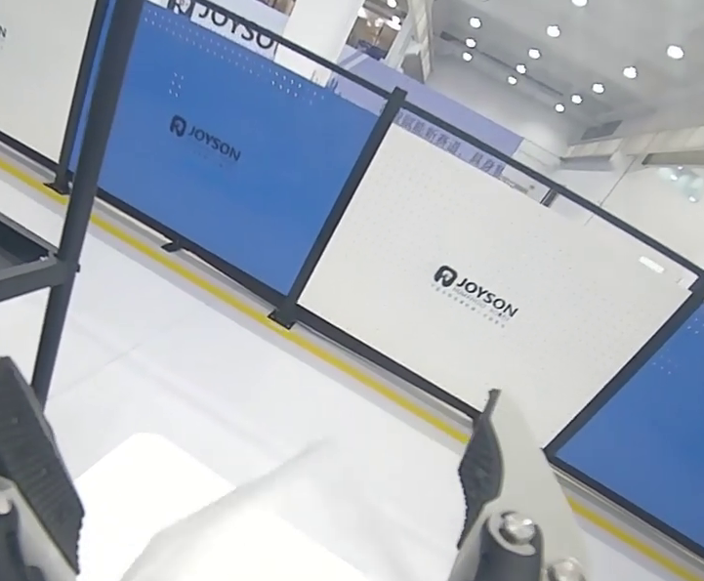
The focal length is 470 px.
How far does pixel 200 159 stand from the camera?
234.9cm

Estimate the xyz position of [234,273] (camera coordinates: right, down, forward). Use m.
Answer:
(-0.617, -0.097, 2.491)

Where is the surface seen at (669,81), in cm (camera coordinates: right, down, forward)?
(355.6, -234.4, 618.3)

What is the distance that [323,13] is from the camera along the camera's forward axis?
423.1 centimetres

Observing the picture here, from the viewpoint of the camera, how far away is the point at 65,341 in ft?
4.789

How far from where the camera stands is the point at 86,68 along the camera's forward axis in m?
2.279

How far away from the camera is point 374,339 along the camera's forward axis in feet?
8.080

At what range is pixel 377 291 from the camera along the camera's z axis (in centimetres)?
239.5

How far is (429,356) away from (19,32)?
8.780 ft

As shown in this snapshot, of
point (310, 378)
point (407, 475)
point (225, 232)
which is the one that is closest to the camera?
point (407, 475)

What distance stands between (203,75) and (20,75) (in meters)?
1.054

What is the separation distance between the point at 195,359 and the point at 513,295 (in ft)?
4.735

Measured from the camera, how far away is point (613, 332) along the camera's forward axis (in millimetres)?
2278

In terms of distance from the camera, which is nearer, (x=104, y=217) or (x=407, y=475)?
(x=407, y=475)

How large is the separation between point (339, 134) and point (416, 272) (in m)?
0.719

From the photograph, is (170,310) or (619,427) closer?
(170,310)

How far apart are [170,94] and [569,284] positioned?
2.033 meters

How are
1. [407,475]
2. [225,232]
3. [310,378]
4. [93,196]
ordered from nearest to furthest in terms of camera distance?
[93,196] < [407,475] < [310,378] < [225,232]

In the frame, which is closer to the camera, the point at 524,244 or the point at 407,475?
the point at 407,475

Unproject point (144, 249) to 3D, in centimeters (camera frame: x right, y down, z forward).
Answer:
(-108.6, -23.5, 238.3)

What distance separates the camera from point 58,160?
2.421 m

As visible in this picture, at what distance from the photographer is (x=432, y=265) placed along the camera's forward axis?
2.323m

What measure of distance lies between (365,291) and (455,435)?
2.781 feet
